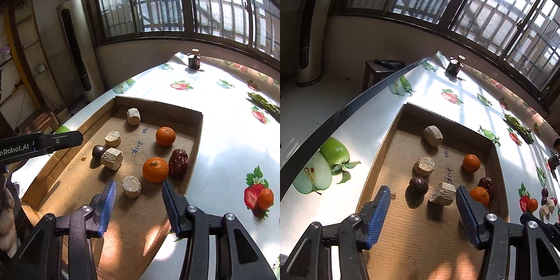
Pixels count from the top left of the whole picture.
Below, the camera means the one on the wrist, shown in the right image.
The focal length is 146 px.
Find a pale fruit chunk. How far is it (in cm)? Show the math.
Location: (442, 194)
Endpoints: (439, 205), (447, 182)
Size in pixels = √((447 - 439)² + (205 - 182)²) = 24 px
Actual size ≈ 3.1 cm
Distance = focal length · actual size / size in pixels = 146 · 3.1 / 24 = 18.9 cm
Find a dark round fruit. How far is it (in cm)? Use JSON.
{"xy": [418, 185], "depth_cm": 18.2}
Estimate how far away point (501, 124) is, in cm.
45.8
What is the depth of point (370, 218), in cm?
7.6
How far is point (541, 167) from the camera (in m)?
0.42
